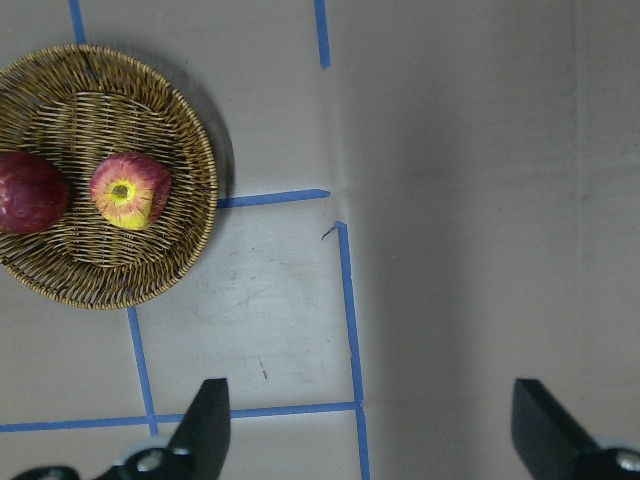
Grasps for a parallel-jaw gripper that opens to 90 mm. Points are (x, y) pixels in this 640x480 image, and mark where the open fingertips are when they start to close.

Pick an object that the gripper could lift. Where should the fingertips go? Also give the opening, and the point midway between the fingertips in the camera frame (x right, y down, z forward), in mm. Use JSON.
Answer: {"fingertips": [[119, 143], [150, 236]], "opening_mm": 90, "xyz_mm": [-182, -46, 439]}

